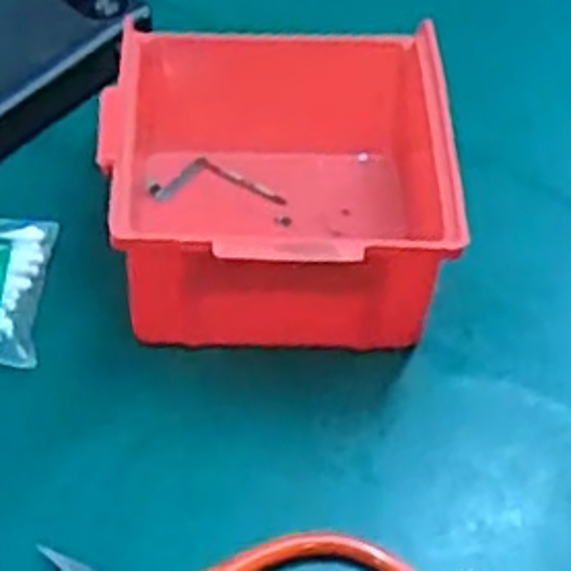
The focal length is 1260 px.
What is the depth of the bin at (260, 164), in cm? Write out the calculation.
Endpoints: (101, 171), (461, 171)
Physical span ≈ 13.7 cm
Span in pixels = 461 − 101 = 360 px
Depth = focal length × physical span ÷ span in pixels = 1260 × 13.7 ÷ 360 = 48.0 cm
